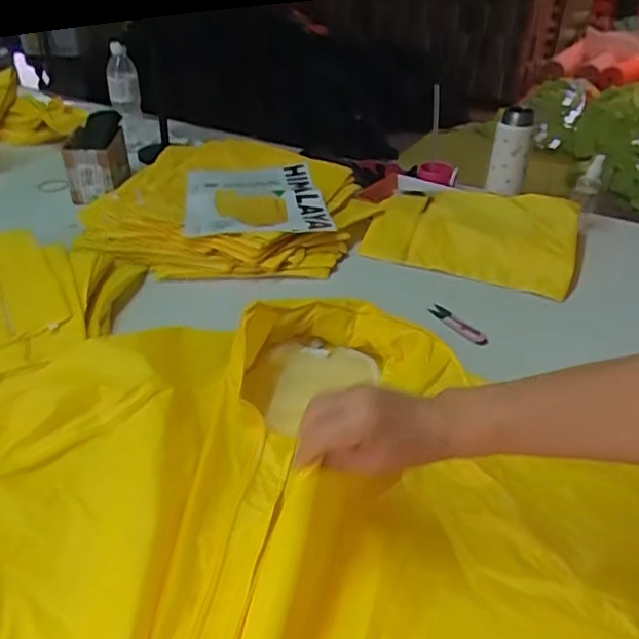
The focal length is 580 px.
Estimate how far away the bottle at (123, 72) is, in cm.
126.5
